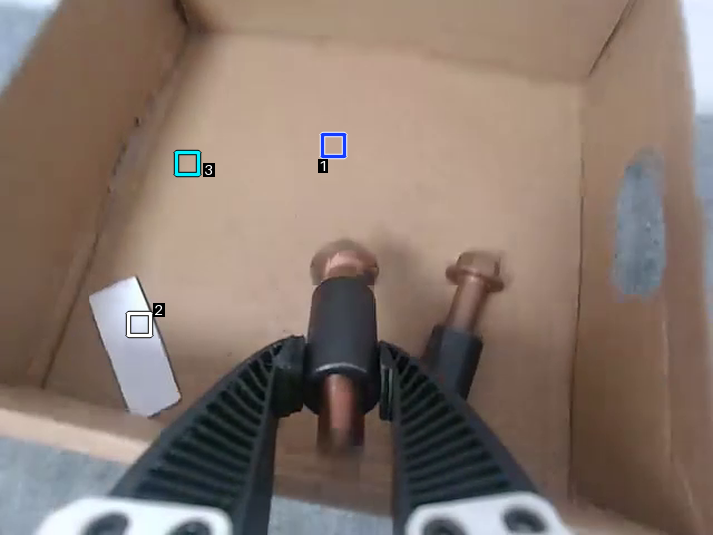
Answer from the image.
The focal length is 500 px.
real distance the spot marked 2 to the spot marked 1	4 in
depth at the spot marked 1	8 in
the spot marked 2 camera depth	7 in
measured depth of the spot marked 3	8 in
